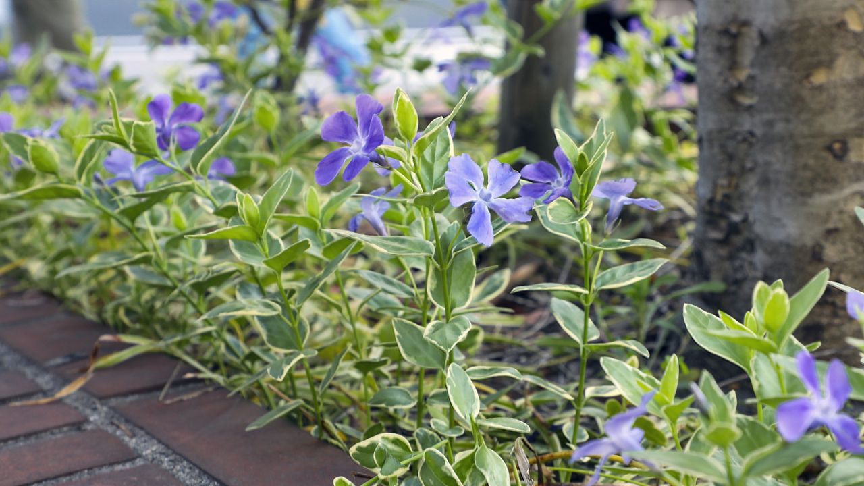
Input: The flower petal at pixel (837, 385) vs the green leaf at pixel (391, 244): which is larger in real life? Tell me briefly.
Output: The bigger one is the green leaf.
Input: Looking at the picture, what's the actual width of the vinca flower at pixel (486, 194)? Tell me briefly.
Output: Around 0.047 m, I'd say.
Input: I want to know how far the vinca flower at pixel (486, 194) is from the camera. Tell me briefly.
Output: 0.638 m, roughly.
